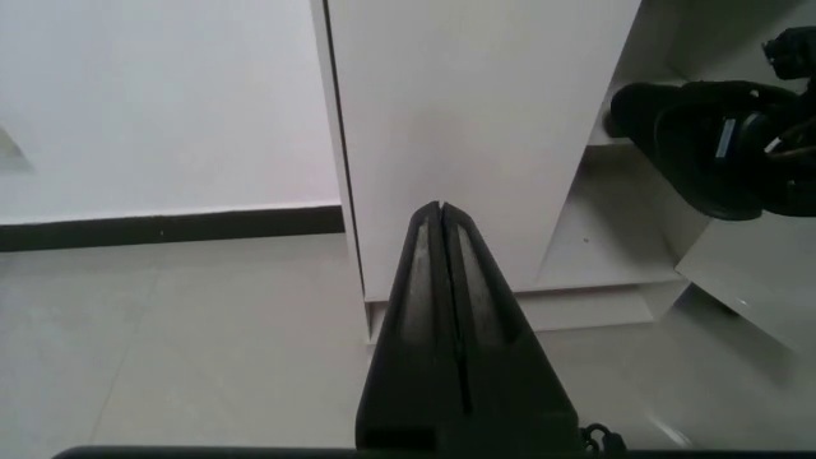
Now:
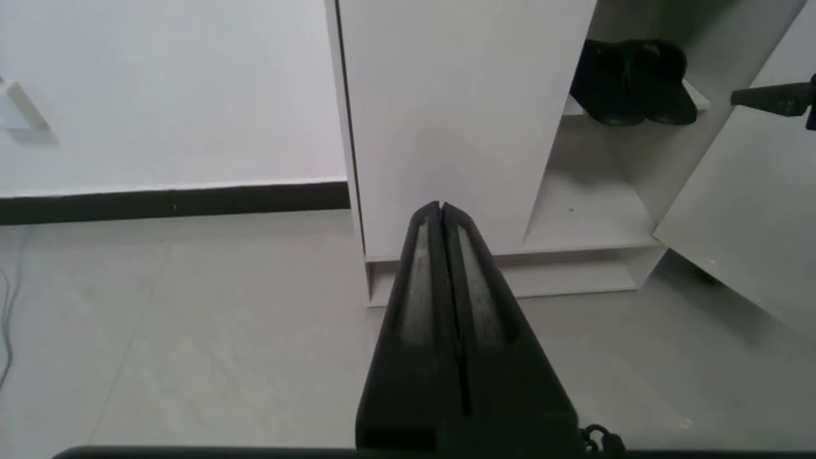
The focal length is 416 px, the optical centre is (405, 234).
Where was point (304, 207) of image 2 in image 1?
[299, 232]
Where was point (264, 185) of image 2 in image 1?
[256, 210]
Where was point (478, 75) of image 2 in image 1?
[490, 112]
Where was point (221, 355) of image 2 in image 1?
[208, 399]
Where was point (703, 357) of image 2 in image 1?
[729, 400]
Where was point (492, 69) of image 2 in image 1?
[506, 105]
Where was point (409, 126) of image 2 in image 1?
[411, 167]
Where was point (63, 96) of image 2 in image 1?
[36, 120]
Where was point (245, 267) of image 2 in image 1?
[236, 298]
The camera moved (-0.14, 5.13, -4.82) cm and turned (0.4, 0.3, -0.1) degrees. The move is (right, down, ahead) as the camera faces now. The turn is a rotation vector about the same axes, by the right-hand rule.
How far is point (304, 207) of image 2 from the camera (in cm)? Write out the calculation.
In image 1: (299, 232)
Lens distortion: small
Corrected for the turn = (299, 232) rotated by (-0.4, -0.3, 0.1) degrees = (297, 235)
Shift in y = 235 - 207 = 28 px
Pixels from centre = 235 - 234 = 1 px
Depth = (focal length · move down - pixels from centre · move ahead) / shift = (416 · 5.13 - 1 · (-4.82)) / 28 = (2134.08 - (-4.82)) / 28 = 2138.9 / 28 = 76.4 cm
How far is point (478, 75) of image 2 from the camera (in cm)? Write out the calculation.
In image 1: (490, 112)
Lens distortion: small
Corrected for the turn = (490, 112) rotated by (-0.4, -0.3, 0.1) degrees = (488, 115)
Shift in y = 115 - 75 = 40 px
Pixels from centre = 115 - 234 = -119 px
Depth = (focal length · move down - pixels from centre · move ahead) / shift = (416 · 5.13 - (-119) · (-4.82)) / 40 = (2134.08 - 573.58) / 40 = 1560.5 / 40 = 39.0 cm
